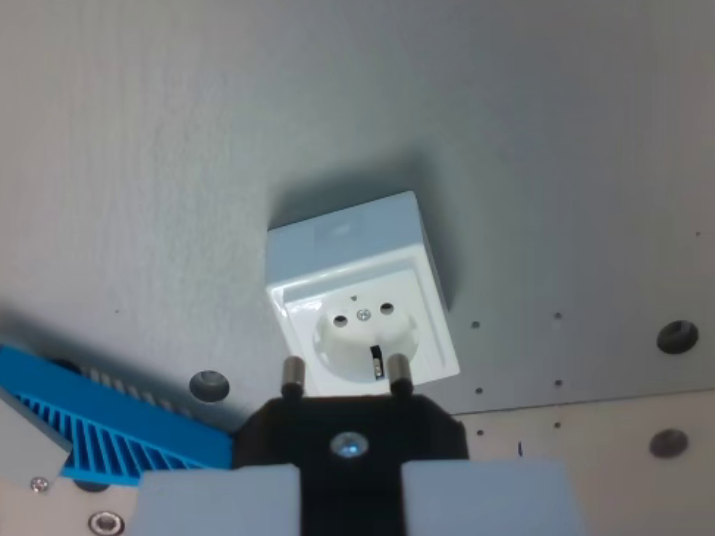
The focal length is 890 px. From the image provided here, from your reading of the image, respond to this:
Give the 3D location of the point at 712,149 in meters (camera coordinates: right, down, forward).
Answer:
(0.137, -0.046, 0.352)

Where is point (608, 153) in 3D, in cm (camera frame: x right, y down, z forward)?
(9.7, -4.5, 35.0)

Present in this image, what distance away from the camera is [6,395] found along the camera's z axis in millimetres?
358

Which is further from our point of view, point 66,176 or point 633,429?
point 633,429

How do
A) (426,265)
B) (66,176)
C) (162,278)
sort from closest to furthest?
(426,265), (66,176), (162,278)

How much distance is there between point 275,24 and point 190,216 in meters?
0.085

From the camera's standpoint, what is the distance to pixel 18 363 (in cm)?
37.2

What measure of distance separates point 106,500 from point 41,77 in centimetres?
21.1

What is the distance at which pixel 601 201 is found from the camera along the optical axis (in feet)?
1.183

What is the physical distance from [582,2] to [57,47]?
0.619 ft

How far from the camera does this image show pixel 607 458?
0.427 metres

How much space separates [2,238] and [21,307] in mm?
33

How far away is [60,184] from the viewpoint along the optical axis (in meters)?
0.345

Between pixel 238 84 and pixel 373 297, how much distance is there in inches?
3.69

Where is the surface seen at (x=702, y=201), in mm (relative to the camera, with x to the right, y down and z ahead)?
(138, -26, 363)

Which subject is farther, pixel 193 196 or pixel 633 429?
pixel 633 429

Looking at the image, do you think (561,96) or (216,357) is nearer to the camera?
(561,96)

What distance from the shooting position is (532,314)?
386mm

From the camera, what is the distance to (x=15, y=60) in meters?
0.322

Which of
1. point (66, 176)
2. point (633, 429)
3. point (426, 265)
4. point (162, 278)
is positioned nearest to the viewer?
point (426, 265)

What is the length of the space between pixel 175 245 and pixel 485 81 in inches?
5.46

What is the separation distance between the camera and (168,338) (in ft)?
1.257

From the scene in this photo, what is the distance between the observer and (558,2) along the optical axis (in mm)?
320
